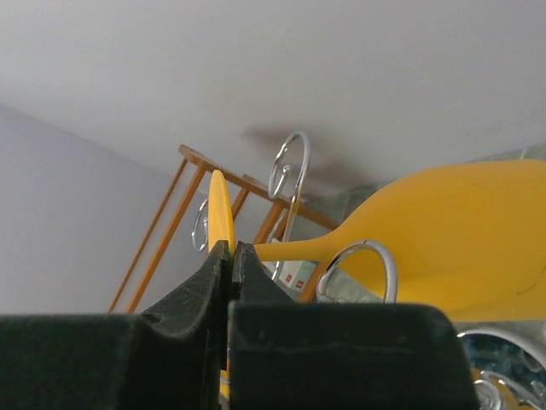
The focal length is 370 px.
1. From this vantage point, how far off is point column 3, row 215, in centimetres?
The distance from the camera to point column 3, row 215 is 66.6 centimetres.
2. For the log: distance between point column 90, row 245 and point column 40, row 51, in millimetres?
distance from point column 90, row 245 to point column 40, row 51 is roughly 390 millimetres
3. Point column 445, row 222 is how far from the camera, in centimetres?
Point column 445, row 222 sits 16.2 centimetres from the camera.
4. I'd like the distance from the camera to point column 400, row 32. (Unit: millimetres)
Measured from the camera, point column 400, row 32 is 360 millimetres away.
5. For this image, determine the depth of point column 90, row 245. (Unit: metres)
Measured from the camera, point column 90, row 245 is 0.747 metres away.
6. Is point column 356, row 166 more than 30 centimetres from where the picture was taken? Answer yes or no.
yes
